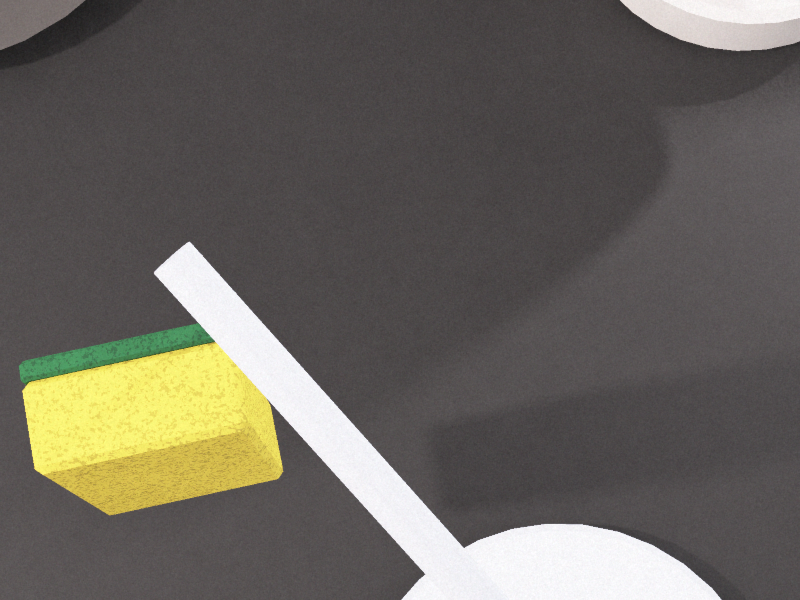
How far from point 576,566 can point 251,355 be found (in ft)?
0.83

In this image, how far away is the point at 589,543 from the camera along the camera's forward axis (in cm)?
63.3

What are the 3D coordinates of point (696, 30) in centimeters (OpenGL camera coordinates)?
(12.1, 11.0, -68.1)

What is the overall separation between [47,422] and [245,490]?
0.21 m

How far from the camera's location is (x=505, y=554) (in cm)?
63.3

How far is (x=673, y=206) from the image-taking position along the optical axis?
26.78 inches

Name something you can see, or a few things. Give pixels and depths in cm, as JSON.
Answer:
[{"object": "sponge", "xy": [148, 421], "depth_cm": 45.4}]

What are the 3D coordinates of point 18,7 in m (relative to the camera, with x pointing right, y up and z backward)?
(-0.159, 0.122, -0.697)

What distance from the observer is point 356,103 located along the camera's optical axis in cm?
69.7

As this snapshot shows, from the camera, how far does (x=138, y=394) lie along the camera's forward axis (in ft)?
1.50

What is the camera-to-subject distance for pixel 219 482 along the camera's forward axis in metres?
0.52

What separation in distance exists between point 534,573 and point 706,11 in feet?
0.76

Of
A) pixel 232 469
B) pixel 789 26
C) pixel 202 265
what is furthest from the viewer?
pixel 789 26

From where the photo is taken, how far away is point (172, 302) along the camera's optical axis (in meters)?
0.68

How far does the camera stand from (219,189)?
0.69 metres

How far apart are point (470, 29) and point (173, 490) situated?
0.27 meters

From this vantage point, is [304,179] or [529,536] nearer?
[529,536]

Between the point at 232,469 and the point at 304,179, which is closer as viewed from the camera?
the point at 232,469
